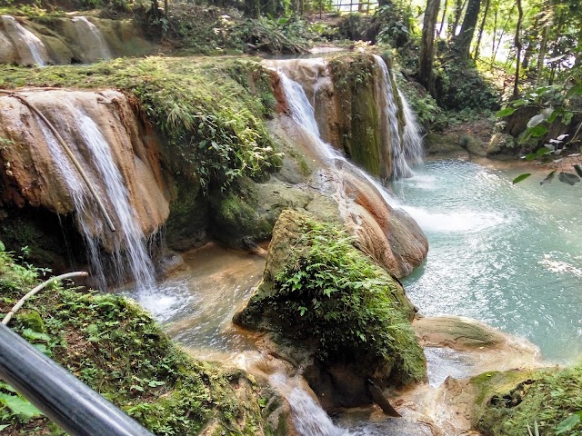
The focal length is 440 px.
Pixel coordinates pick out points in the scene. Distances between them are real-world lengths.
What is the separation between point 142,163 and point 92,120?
965 millimetres

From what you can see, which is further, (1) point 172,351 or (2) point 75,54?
(2) point 75,54

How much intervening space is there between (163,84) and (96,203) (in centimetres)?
243

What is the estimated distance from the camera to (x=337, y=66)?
11.4 metres

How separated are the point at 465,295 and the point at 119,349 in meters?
6.15

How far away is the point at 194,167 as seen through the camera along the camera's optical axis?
6.98m

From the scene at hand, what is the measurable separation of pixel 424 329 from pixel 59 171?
5.25 metres

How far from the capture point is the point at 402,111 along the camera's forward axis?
1393cm

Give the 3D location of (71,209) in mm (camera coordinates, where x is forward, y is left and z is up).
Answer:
(5402, 2717, 107)

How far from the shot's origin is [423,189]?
12.8 metres

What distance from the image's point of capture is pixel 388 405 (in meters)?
4.55

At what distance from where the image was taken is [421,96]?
17.8m

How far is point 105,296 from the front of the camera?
3.56 meters

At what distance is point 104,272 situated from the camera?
5855mm

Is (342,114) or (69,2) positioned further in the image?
(69,2)

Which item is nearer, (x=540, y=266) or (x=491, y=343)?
(x=491, y=343)

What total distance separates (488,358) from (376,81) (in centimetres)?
847

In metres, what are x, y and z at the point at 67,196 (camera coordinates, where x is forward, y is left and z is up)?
(5.37, 2.74, 0.26)

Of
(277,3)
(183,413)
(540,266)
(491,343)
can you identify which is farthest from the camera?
(277,3)

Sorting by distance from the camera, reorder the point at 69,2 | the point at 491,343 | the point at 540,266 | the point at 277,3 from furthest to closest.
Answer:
1. the point at 277,3
2. the point at 69,2
3. the point at 540,266
4. the point at 491,343

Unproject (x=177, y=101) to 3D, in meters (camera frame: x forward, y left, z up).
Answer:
(6.95, 1.80, 1.86)

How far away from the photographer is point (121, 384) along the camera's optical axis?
3014mm

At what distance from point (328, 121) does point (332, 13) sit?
51.6 ft
